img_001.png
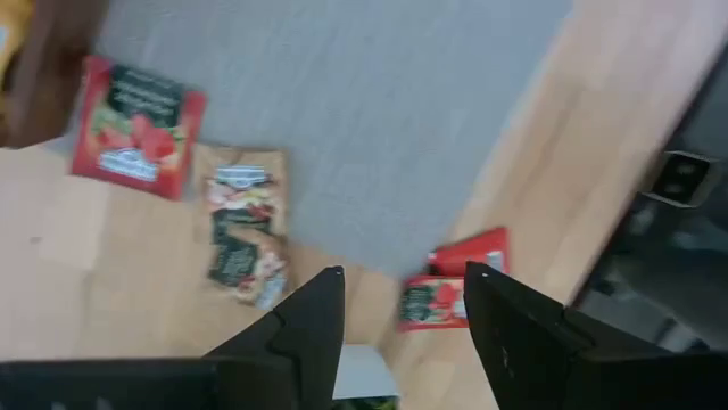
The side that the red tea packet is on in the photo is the left.
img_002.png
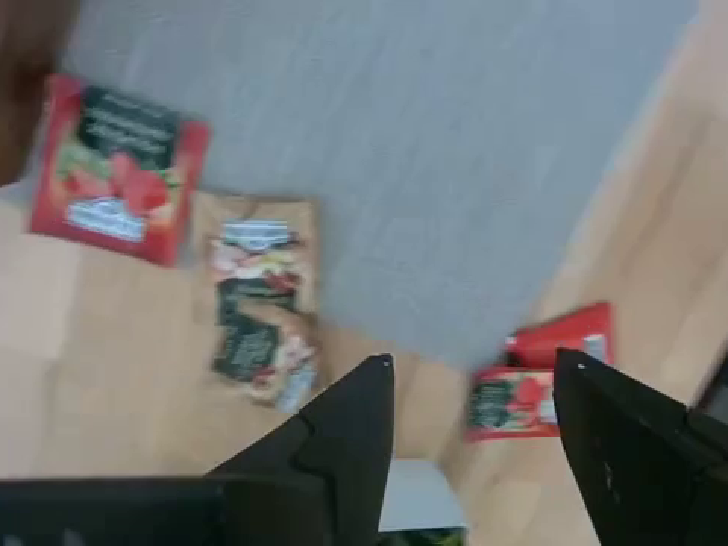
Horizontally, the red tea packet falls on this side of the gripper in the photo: left
